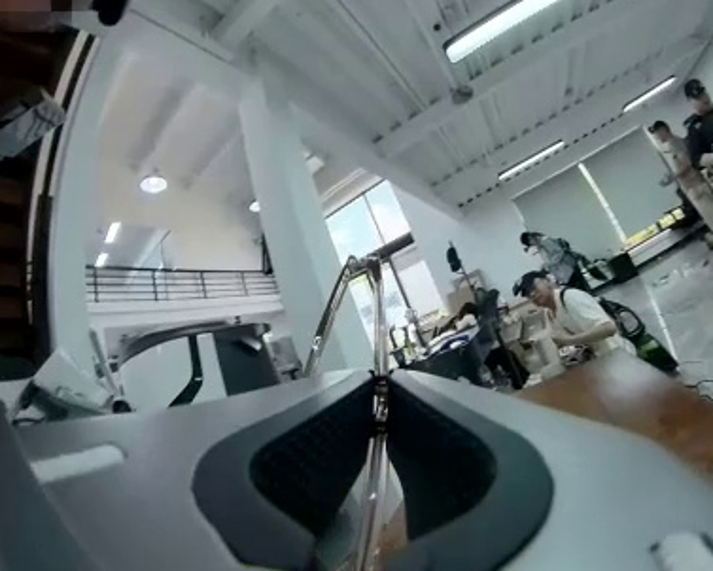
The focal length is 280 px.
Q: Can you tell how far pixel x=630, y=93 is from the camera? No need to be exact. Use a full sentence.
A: The range from the camera to pixel x=630, y=93 is 242 cm.
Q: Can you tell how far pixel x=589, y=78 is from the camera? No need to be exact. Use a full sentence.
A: The range from the camera to pixel x=589, y=78 is 239 cm.
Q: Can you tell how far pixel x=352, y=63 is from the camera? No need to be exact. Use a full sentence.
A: The range from the camera to pixel x=352, y=63 is 175 cm.
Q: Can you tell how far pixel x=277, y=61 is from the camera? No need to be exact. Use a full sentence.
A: The range from the camera to pixel x=277, y=61 is 154 cm.
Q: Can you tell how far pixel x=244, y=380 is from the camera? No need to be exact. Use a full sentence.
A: The range from the camera to pixel x=244, y=380 is 124 cm.
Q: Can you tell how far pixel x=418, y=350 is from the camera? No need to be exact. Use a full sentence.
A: The range from the camera to pixel x=418, y=350 is 183 cm.
